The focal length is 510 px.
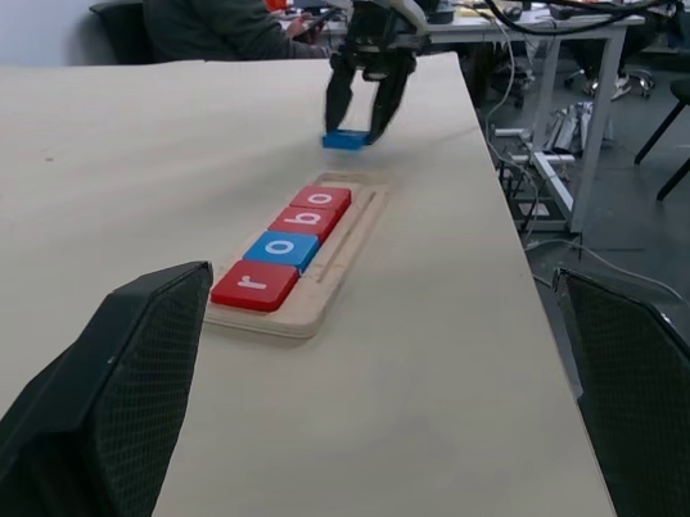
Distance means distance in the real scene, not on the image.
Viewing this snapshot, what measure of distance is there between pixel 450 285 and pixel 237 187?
17.5 cm

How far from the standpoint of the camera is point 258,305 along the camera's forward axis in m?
0.212

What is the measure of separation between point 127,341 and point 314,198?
235 millimetres

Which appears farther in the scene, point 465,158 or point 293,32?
point 293,32

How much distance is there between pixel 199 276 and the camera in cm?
9.2

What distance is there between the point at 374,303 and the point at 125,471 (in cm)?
16.8

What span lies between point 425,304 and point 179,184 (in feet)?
0.705

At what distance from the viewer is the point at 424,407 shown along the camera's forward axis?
0.171 meters

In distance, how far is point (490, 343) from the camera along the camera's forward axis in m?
0.200

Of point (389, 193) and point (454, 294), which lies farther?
point (389, 193)

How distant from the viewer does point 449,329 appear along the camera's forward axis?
20.9 centimetres

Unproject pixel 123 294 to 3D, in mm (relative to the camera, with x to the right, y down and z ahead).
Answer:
(-33, 5, 74)

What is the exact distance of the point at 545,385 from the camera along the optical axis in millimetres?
178

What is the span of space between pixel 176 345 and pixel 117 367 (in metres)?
0.019

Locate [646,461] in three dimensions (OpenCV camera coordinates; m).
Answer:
(0.044, 0.030, 0.073)

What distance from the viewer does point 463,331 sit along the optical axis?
207 millimetres

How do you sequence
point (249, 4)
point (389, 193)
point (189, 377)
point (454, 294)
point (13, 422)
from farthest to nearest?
1. point (249, 4)
2. point (389, 193)
3. point (454, 294)
4. point (189, 377)
5. point (13, 422)

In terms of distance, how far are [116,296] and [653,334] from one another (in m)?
0.078

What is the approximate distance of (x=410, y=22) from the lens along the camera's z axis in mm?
347

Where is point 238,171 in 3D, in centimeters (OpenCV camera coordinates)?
(-7.9, -6.5, 37.0)

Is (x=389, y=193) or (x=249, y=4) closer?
(x=389, y=193)

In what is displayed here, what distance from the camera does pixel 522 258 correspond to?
0.846 ft

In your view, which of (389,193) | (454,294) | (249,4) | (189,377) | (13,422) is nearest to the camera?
(13,422)
